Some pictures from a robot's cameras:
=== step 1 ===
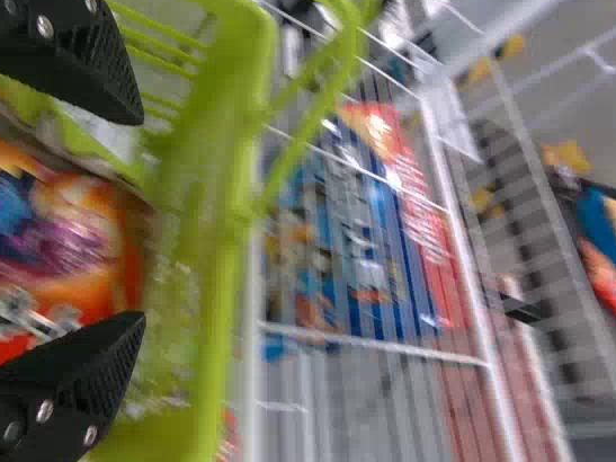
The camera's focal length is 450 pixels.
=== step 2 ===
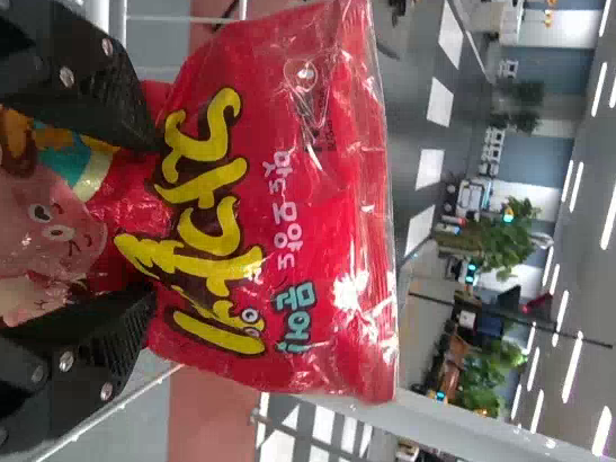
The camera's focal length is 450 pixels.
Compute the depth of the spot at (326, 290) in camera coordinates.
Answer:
About 17.2 centimeters.
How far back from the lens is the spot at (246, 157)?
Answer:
About 16.2 centimeters.
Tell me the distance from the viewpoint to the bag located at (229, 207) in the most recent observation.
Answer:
About 16.6 centimeters.
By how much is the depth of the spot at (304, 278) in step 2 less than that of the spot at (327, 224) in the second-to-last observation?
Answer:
28.1 centimeters.
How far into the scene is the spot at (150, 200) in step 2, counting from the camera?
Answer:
About 17.4 centimeters.
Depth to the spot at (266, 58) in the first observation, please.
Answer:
About 32.1 centimeters.
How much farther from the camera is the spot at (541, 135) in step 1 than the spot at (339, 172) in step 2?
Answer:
150.1 centimeters.
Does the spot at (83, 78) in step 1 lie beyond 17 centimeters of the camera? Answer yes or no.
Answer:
No.
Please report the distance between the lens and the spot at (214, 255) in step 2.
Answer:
About 16.9 centimeters.
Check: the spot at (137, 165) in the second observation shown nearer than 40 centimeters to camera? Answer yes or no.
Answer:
Yes.
